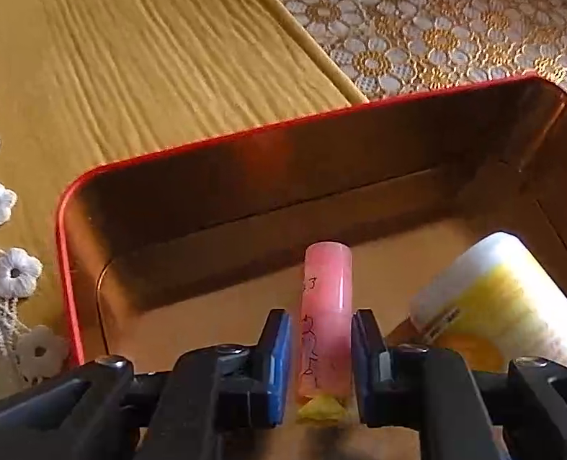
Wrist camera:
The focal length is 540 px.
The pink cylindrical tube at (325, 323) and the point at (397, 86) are 6.2 inches apart.
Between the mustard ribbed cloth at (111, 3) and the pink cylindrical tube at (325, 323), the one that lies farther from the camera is the mustard ribbed cloth.
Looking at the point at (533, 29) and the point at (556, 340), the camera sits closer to the point at (556, 340).
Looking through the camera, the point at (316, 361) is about 5.7 inches away.
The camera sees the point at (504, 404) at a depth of 3.5 inches.
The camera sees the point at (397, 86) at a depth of 10.3 inches.
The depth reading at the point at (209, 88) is 9.9 inches.
